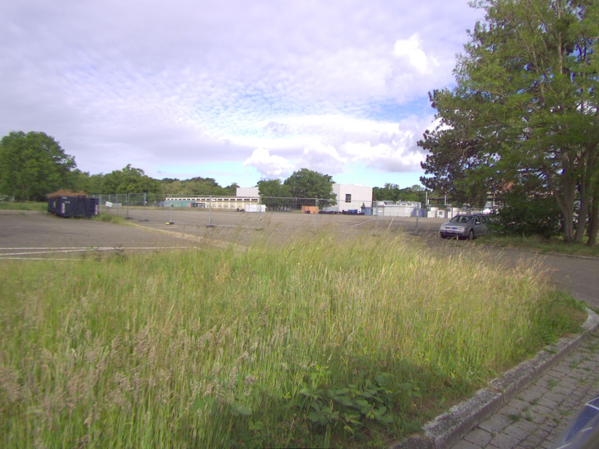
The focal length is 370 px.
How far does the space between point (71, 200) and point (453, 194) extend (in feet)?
90.0

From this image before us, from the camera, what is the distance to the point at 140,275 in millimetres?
5339

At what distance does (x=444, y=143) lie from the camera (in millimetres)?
26222

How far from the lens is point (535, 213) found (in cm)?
1788

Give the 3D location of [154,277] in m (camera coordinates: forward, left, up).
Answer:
(4.97, 1.94, -0.69)

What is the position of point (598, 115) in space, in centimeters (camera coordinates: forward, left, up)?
(1379, -1111, 389)

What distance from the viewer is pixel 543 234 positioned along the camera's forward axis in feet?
62.0

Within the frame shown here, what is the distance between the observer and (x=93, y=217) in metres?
26.8

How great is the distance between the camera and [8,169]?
206 feet

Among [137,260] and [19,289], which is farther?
[137,260]

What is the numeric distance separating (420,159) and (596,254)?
1530 centimetres

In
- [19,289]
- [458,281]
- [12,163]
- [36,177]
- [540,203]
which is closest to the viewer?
[19,289]

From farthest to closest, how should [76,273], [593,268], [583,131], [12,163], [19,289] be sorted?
[12,163] → [583,131] → [593,268] → [76,273] → [19,289]

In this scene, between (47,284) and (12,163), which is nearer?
(47,284)

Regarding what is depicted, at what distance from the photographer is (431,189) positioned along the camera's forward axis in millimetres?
26516

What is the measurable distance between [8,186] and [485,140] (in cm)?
7397

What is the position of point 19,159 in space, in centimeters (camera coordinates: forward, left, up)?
(6364, 4808, 1071)

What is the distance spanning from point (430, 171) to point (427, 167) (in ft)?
1.34

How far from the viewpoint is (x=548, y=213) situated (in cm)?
1796

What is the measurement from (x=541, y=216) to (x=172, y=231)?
60.4 ft

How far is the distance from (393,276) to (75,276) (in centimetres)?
460

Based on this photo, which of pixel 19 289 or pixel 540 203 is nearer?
pixel 19 289

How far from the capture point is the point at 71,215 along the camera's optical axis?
1060 inches
